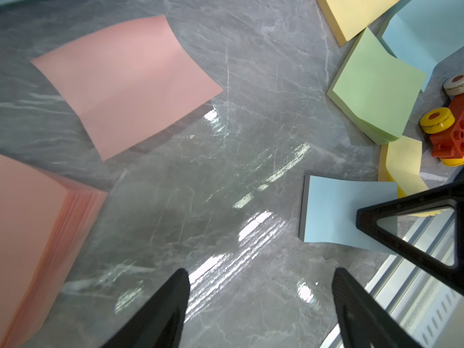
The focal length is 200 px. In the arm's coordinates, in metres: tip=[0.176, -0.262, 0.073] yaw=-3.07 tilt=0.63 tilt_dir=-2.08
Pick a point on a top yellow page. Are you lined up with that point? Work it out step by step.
Top yellow page: pixel (351, 8)
Where the gripper would land, going straight down: (232, 240)
Gap right in the image ≈ 0.106 m
Gap up in the image ≈ 0.188 m
Image right, in the arm's axes = (cos(yaw), sin(yaw)) = (cos(-3.07), sin(-3.07)) = (-0.997, -0.072)
Image up, in the arm's axes = (-sin(yaw), cos(yaw)) = (0.072, -0.997)
Move = gap right × image right + gap up × image up = 0.106 × (-0.997, -0.072) + 0.188 × (0.072, -0.997) = (-0.092, -0.195) m
Target = tip + move = (0.176, -0.262) + (-0.092, -0.195) = (0.084, -0.457) m
Length of the move = √((-0.092)² + (-0.195)²) = 0.216 m
Lined up (within 0.02 m)? 0.216 ≥ 0.02, so no
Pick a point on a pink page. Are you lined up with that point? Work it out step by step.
Pink page: pixel (124, 74)
Where the gripper would land, going straight down: (232, 240)
Gap right in the image ≈ -0.071 m
Gap up in the image ≈ 0.106 m
Image right, in the arm's axes = (cos(yaw), sin(yaw)) = (cos(-3.07), sin(-3.07)) = (-0.997, -0.072)
Image up, in the arm's axes = (-sin(yaw), cos(yaw)) = (0.072, -0.997)
Move = gap right × image right + gap up × image up = -0.071 × (-0.997, -0.072) + 0.106 × (0.072, -0.997) = (0.078, -0.101) m
Target = tip + move = (0.176, -0.262) + (0.078, -0.101) = (0.254, -0.363) m
Length of the move = √(0.078² + (-0.101)²) = 0.128 m
Lined up (within 0.02 m)? 0.128 ≥ 0.02, so no
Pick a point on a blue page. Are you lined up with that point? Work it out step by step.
Blue page: pixel (333, 199)
Where the gripper would land, going straight down: (232, 240)
Gap right in the image ≈ 0.086 m
Gap up in the image ≈ 0.026 m
Image right, in the arm's axes = (cos(yaw), sin(yaw)) = (cos(-3.07), sin(-3.07)) = (-0.997, -0.072)
Image up, in the arm's axes = (-sin(yaw), cos(yaw)) = (0.072, -0.997)
Move = gap right × image right + gap up × image up = 0.086 × (-0.997, -0.072) + 0.026 × (0.072, -0.997) = (-0.084, -0.032) m
Target = tip + move = (0.176, -0.262) + (-0.084, -0.032) = (0.092, -0.294) m
Length of the move = √((-0.084)² + (-0.032)²) = 0.090 m
Lined up (within 0.02 m)? 0.090 ≥ 0.02, so no
